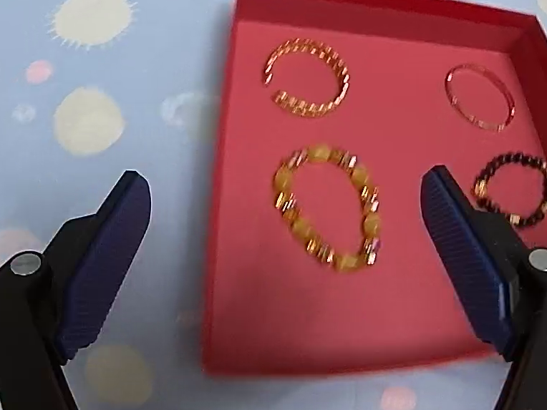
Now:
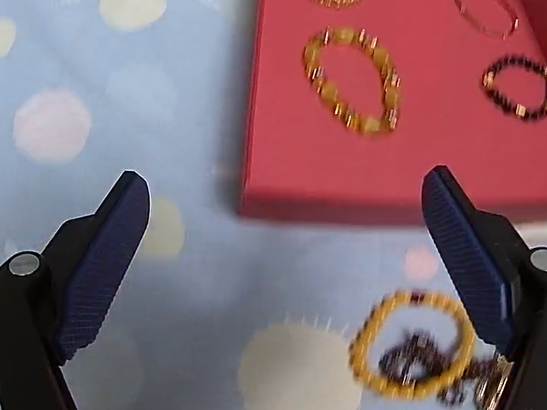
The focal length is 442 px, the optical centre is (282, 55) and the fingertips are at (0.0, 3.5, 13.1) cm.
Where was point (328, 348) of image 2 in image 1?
out of view
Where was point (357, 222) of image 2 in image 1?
[331, 371]
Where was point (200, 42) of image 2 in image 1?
[160, 169]
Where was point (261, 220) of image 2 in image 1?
[228, 374]
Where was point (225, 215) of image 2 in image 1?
[191, 368]
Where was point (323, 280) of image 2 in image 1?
out of view
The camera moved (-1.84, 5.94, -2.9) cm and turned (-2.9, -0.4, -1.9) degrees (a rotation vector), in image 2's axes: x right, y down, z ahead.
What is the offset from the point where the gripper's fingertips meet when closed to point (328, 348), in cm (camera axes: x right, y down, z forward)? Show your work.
Same point in image 1: out of view, so can't triangulate
Depth ≈ 17.5 cm
Right of the camera ≈ 2.2 cm
Down from the camera ≈ 13.9 cm
From the fingertips = (right, down, depth) − fingertips = (2.2, 13.9, 17.5) − (0.0, 3.5, 13.1) = (2.2, 10.4, 4.4) cm
Between the fingers? no
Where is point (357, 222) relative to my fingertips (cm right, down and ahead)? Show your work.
Same point in image 1: (331, 371)
Lens distortion: too large to triangulate
Depth ≈ 20.6 cm
Right of the camera ≈ 3.7 cm
Down from the camera ≈ 8.3 cm
From the fingertips = (right, down, depth) − fingertips = (3.7, 8.3, 20.6) − (0.0, 3.5, 13.1) = (3.7, 4.8, 7.5) cm
Between the fingers? no
